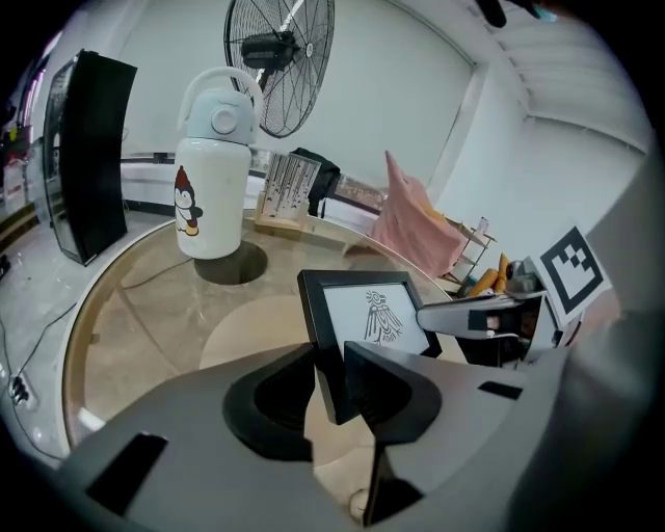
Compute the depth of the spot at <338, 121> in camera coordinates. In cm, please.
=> The depth is 95.3 cm.
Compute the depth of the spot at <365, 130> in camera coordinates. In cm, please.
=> The depth is 101.5 cm.
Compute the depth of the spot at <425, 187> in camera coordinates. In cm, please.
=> The depth is 133.1 cm.
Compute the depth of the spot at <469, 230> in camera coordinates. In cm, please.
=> The depth is 107.6 cm.
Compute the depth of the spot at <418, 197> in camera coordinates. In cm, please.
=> The depth is 115.2 cm.
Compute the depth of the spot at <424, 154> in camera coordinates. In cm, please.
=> The depth is 115.4 cm.
